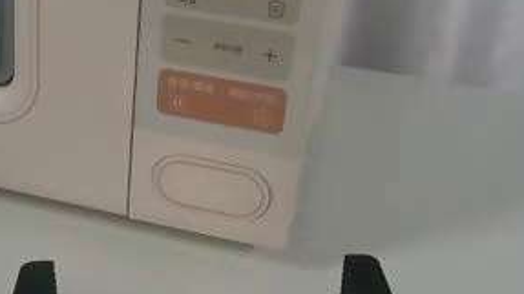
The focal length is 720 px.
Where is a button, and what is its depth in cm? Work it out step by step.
Position in the image: (212, 183)
Endpoints: (152, 175), (268, 199)
Span in the image = √((268 − 152)² + (199 − 175)²) = 118 px
True span ≈ 5.6 cm
Depth = focal length × true span / span in the image = 720 × 5.6 / 118 = 34.2 cm
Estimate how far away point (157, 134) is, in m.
0.339
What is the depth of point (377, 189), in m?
0.428
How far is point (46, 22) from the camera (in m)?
0.334
